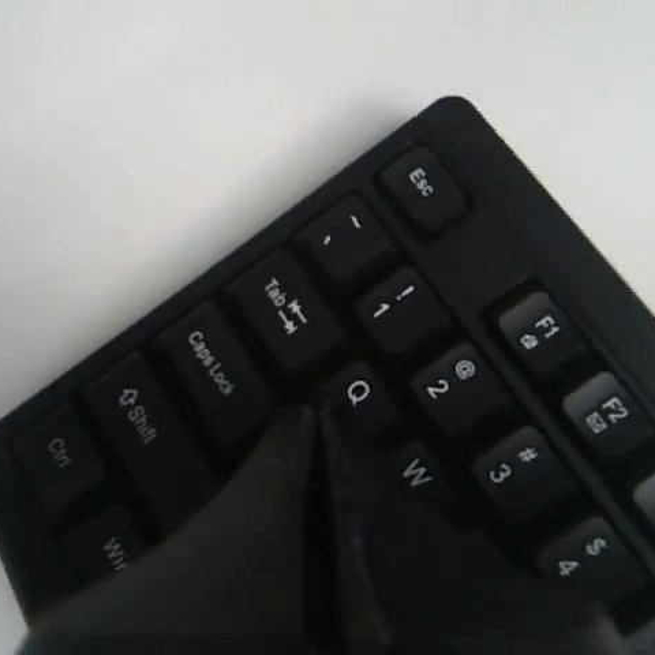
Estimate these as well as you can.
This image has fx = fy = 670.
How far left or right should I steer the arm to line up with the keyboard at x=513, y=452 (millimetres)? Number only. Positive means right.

37

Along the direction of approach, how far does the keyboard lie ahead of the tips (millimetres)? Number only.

7

